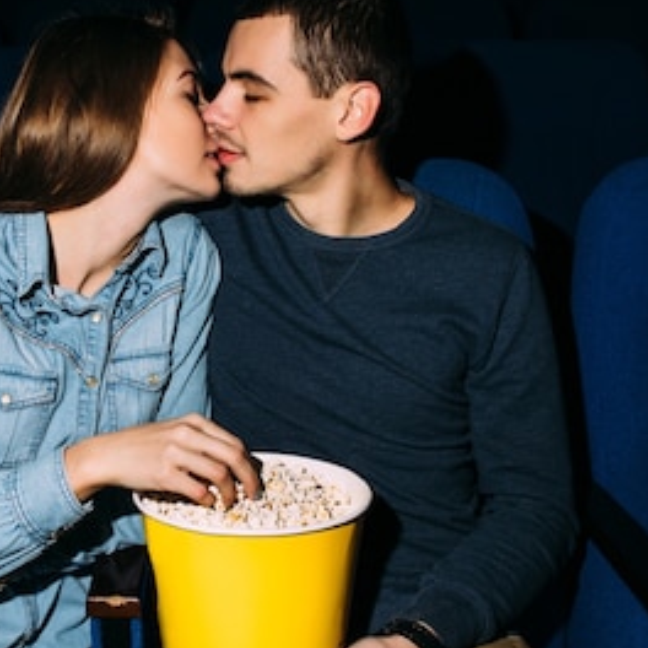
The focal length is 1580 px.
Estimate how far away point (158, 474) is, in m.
1.361
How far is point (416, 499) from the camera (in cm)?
162.2
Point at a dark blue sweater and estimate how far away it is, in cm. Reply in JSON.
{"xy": [406, 398], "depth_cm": 160.4}
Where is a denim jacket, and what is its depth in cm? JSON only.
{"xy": [13, 430], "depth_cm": 153.6}
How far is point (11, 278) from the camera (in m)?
1.530
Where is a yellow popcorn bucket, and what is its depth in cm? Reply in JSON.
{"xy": [254, 605], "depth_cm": 130.5}
